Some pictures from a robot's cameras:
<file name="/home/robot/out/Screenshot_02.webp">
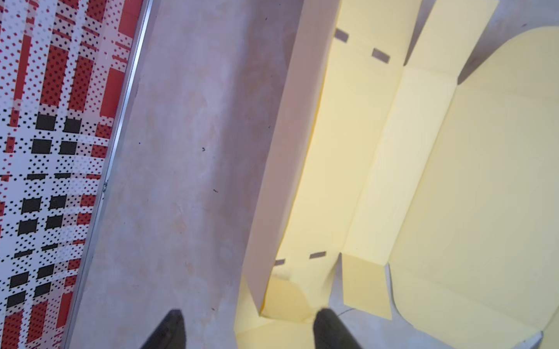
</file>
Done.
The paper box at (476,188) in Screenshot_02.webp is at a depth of 20.9cm.
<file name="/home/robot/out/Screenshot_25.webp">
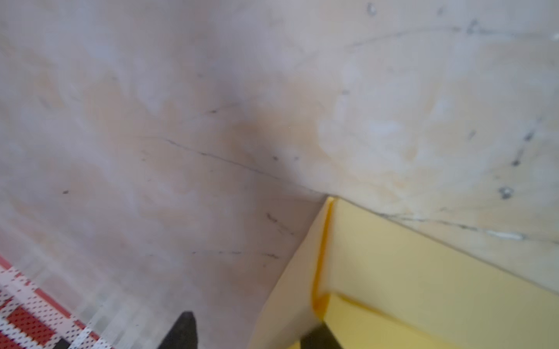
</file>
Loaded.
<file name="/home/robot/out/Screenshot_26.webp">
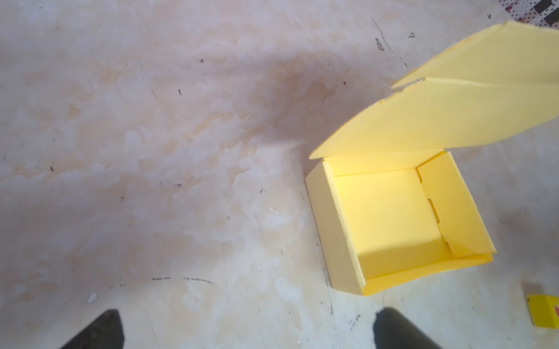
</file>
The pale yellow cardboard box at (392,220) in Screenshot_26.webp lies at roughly 29.3cm from the camera.
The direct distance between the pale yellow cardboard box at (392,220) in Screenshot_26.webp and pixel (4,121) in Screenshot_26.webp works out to 37.1cm.
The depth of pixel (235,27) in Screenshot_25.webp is 7.7cm.
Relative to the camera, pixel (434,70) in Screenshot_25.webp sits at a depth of 7.2cm.
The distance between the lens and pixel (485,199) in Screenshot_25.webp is 8.8cm.
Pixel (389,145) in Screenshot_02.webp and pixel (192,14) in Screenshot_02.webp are 26.0cm apart.
